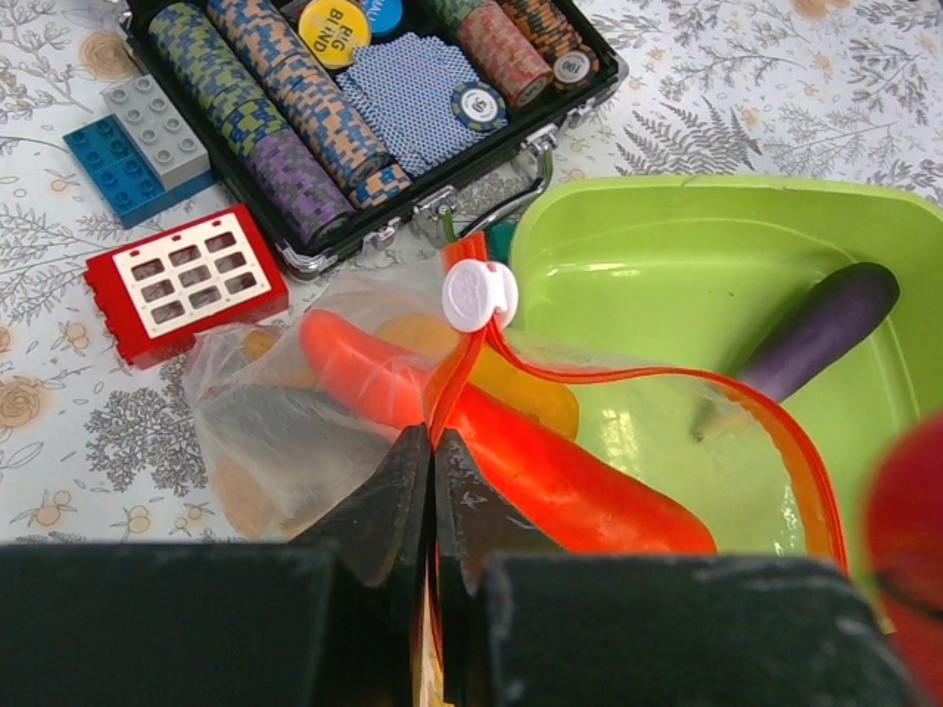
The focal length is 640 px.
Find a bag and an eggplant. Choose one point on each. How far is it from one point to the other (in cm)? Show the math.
Bag: pixel (656, 470), depth: about 43.2 cm
Eggplant: pixel (839, 312), depth: about 44.6 cm
Difference across the image: about 17.4 cm
Depth difference = 44.6 - 43.2 = 1.4 cm
Distance = sqrt(difference across the image^2 + depth difference^2) = sqrt(17.4^2 + 1.4^2) = 17.5 cm
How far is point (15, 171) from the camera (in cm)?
39.1
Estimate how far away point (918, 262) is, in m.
0.465
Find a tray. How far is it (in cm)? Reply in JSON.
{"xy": [660, 261], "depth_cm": 47.1}
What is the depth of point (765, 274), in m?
0.491
